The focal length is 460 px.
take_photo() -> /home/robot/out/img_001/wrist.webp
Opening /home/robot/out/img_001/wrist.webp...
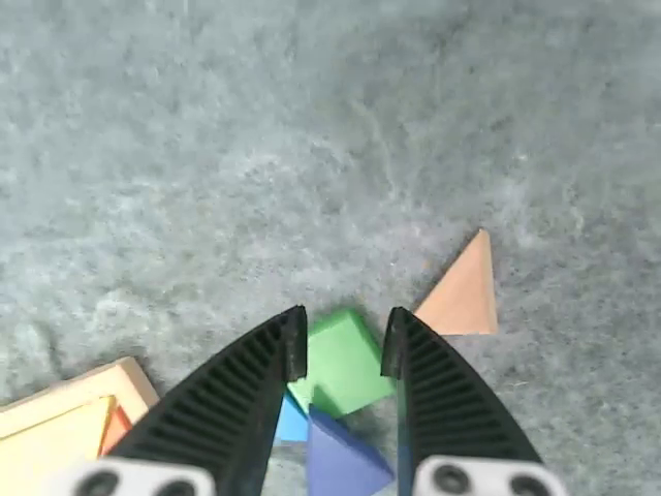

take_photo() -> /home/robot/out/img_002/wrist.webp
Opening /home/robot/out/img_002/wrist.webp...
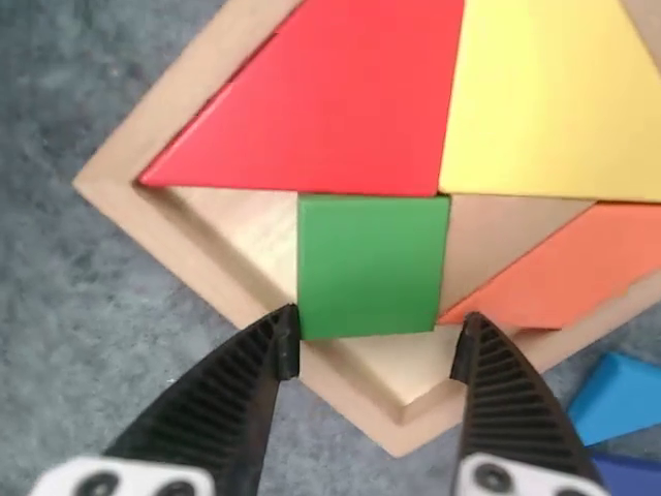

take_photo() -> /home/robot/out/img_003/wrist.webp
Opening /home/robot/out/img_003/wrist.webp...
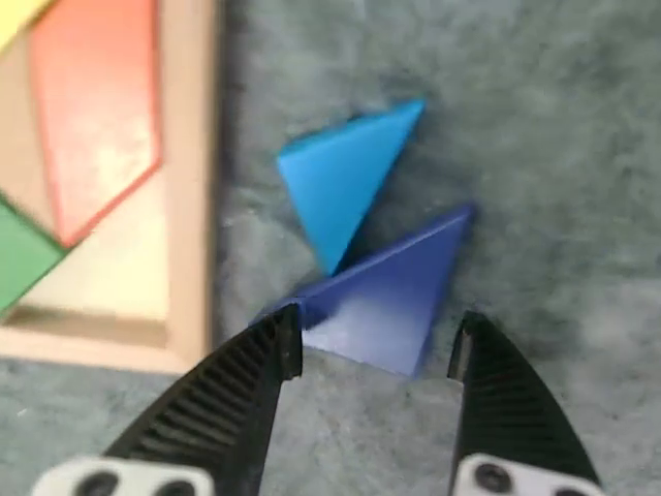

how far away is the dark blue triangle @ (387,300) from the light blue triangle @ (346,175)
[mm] 36 mm.
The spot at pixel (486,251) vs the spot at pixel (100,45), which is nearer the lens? The spot at pixel (100,45).
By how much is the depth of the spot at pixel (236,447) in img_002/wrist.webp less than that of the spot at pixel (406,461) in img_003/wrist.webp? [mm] 87 mm.
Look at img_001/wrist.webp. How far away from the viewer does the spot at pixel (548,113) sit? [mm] 148 mm.
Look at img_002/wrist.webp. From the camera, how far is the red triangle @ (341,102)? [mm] 103 mm.
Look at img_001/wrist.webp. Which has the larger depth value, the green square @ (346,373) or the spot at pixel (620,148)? The green square @ (346,373).
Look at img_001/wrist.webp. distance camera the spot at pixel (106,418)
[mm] 186 mm.
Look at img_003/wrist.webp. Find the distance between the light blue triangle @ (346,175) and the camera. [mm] 111 mm.
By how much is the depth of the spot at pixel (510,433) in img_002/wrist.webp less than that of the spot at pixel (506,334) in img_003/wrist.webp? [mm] 56 mm.
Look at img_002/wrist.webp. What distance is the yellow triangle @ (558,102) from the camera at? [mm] 104 mm.
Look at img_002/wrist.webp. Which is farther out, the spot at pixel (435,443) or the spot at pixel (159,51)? The spot at pixel (435,443).
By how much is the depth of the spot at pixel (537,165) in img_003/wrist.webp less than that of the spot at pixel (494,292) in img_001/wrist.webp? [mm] 50 mm.
